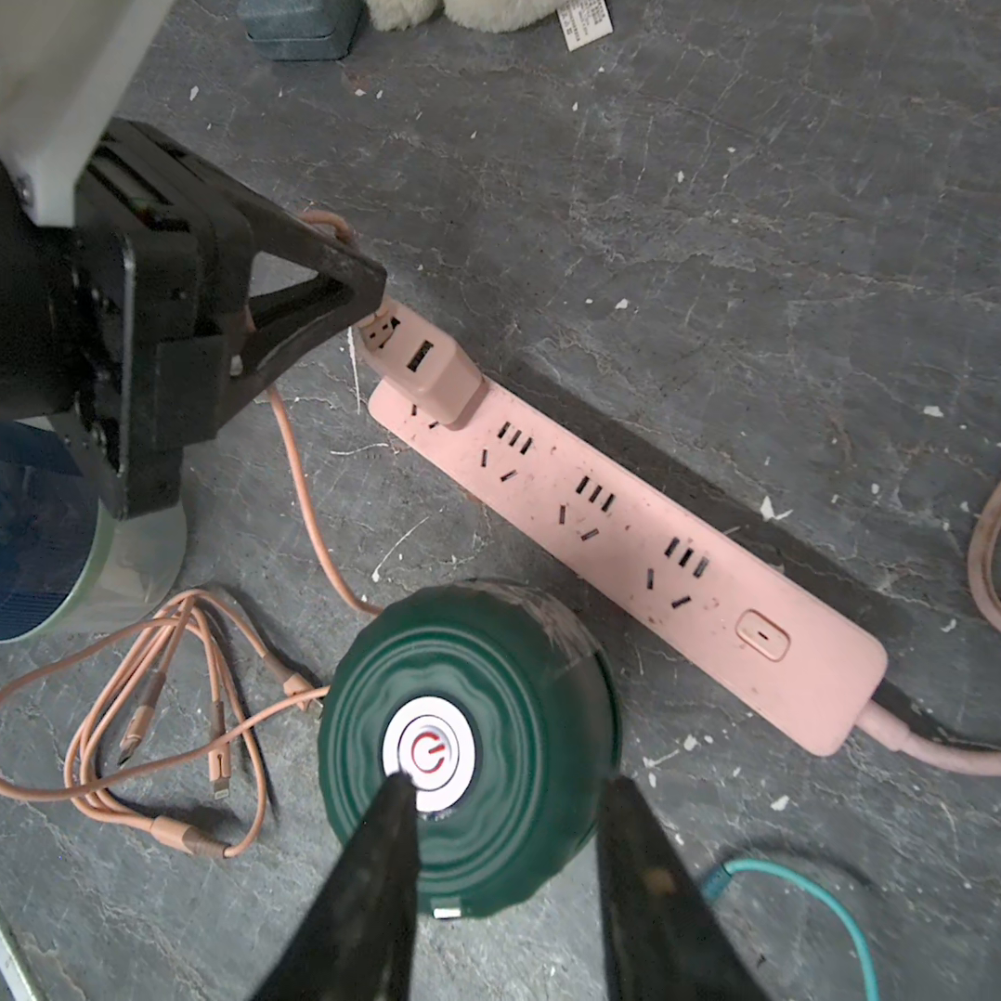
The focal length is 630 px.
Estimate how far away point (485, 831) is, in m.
0.155
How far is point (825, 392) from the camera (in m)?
0.268
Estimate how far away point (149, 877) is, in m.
0.289
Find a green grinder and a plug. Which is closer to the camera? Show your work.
Green grinder: pixel (469, 701), depth ≈ 16.3 cm
Plug: pixel (413, 353), depth ≈ 23.9 cm
Comparison: 16.3 < 23.9
Closer: green grinder
